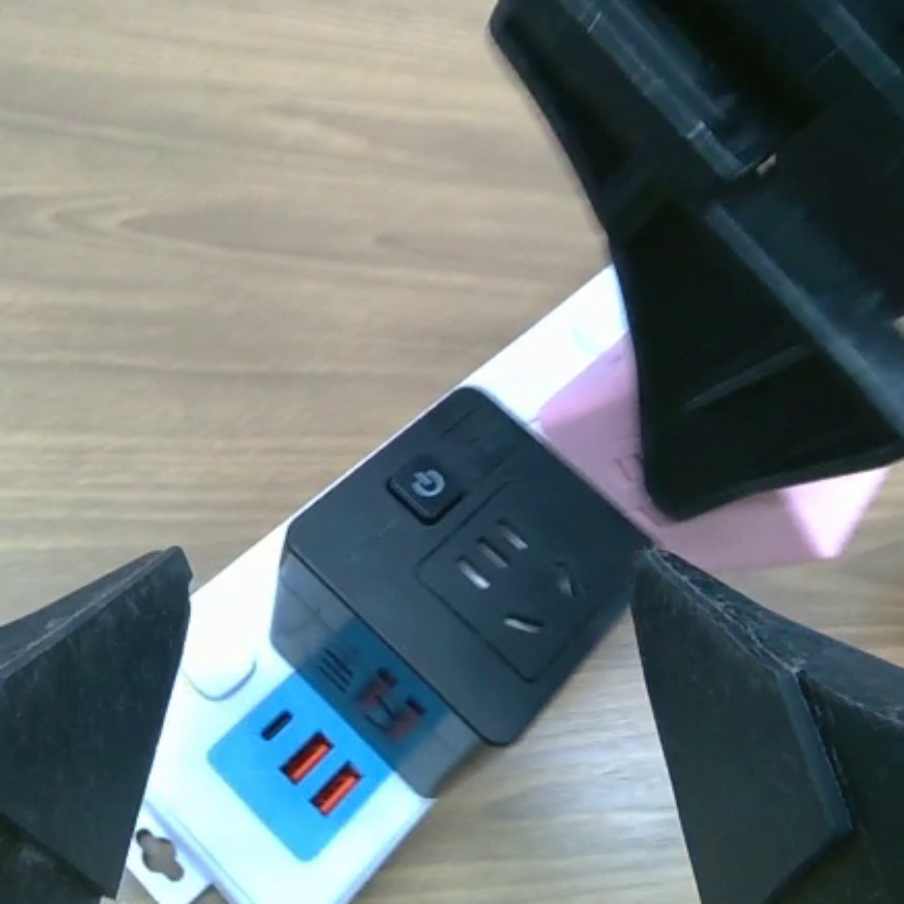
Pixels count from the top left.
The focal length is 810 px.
Is the Euclidean distance from the gripper fingertips to the pink plug @ [797, 524] greater than 2.8 in?
1: Yes 2: No
1
In relation to the pink plug @ [797, 524], is the black cube adapter @ [452, 580] right or left in the image?
1: right 2: left
2
